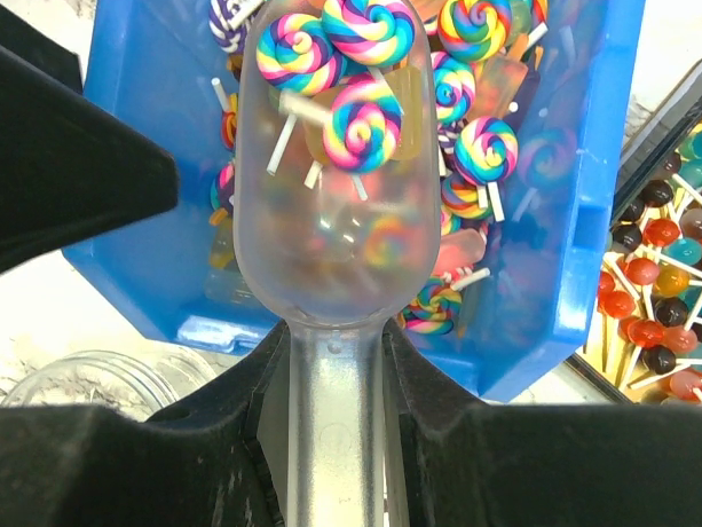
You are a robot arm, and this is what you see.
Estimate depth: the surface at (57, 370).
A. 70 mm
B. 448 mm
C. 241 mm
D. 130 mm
C. 241 mm
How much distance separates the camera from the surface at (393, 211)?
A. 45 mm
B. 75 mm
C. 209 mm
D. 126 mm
D. 126 mm
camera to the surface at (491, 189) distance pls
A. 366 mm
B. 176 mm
B. 176 mm
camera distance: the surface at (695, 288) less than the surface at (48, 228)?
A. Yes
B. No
B. No
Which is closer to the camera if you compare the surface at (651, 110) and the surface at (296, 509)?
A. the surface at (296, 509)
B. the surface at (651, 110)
A. the surface at (296, 509)
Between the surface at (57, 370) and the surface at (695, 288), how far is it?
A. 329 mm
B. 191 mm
A. 329 mm
